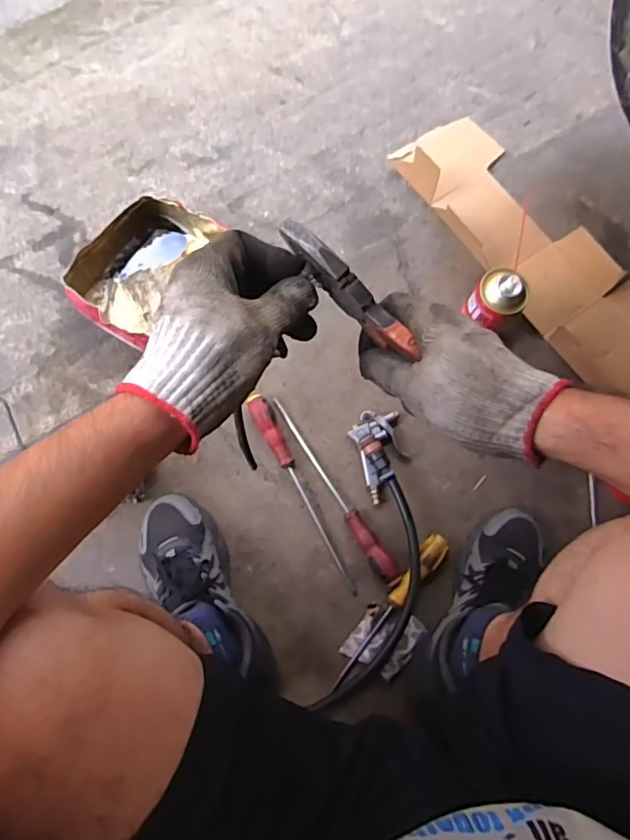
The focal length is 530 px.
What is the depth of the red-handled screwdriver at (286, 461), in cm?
75.5
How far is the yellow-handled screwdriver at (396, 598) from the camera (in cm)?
71.4
